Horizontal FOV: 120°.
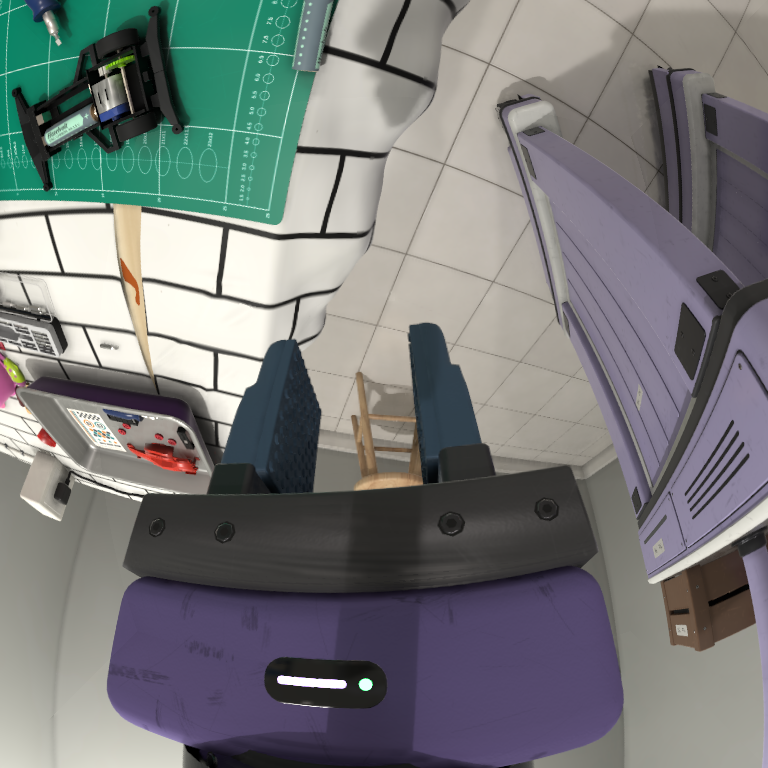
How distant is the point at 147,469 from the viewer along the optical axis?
0.481 metres

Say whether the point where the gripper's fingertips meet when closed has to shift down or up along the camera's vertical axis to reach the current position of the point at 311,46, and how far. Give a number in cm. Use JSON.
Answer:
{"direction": "up", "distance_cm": 16.0}

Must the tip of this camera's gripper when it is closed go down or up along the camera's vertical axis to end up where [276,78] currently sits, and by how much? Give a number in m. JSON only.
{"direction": "up", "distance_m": 0.161}

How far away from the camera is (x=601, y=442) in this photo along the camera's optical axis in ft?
6.424

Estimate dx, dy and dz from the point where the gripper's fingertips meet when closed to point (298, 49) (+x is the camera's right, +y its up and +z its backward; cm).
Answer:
(-3.4, 16.1, 0.8)

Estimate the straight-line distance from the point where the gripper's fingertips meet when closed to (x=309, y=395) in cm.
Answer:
2.0

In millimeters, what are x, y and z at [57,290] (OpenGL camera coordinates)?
(-307, 88, -238)

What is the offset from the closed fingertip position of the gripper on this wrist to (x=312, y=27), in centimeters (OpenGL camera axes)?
(-2.6, 16.7, 1.8)

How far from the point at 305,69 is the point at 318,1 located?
3.9 cm

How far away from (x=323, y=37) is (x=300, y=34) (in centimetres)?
1.2

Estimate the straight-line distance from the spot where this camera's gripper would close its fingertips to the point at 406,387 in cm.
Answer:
141.1

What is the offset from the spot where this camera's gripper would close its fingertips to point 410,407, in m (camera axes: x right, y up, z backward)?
(0.128, -0.110, -1.518)

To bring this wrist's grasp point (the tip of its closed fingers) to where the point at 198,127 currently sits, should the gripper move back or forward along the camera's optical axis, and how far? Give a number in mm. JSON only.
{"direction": "forward", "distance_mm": 28}

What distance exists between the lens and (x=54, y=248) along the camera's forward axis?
8.08 inches

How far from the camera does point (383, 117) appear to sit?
0.198 meters

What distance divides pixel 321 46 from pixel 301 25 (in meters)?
0.016

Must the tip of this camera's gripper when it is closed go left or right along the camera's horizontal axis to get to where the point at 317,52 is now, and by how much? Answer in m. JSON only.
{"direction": "left", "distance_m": 0.024}

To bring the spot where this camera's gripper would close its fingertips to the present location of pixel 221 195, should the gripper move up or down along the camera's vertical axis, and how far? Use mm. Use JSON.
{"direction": "up", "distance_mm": 116}

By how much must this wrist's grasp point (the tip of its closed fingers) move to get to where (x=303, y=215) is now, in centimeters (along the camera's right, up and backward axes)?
(-4.6, 10.9, -9.2)

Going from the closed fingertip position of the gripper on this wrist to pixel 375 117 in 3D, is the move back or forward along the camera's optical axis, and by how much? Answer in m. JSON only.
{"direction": "forward", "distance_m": 0.064}
